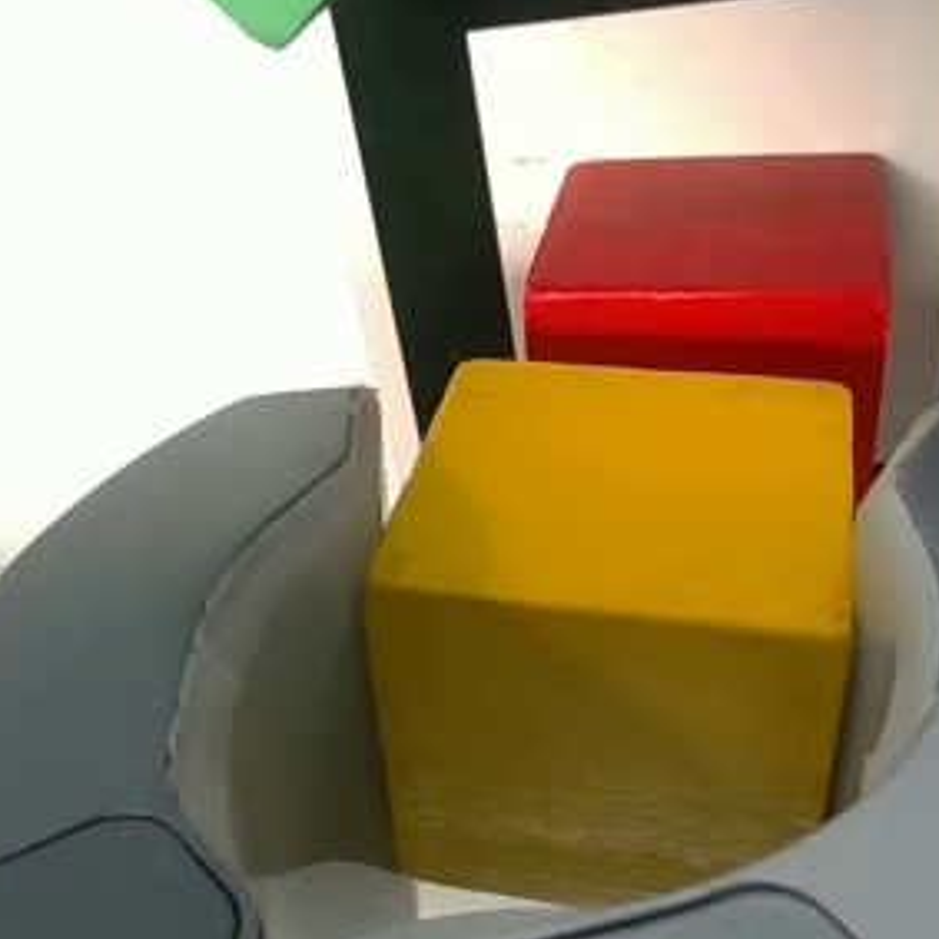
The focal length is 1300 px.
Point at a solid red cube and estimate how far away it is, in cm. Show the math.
Pixel: (711, 263)
Edge pixels: (529, 289), (886, 327)
Span in the image = √((886 - 529)² + (327 - 289)²) = 359 px
Actual span ≈ 3.8 cm
Depth = focal length · actual span / span in the image = 1300 · 3.8 / 359 = 13.8 cm
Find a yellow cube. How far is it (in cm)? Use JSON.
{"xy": [585, 661], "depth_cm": 10.7}
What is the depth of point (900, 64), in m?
0.160
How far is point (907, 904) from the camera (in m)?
0.062
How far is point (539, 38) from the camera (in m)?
0.169
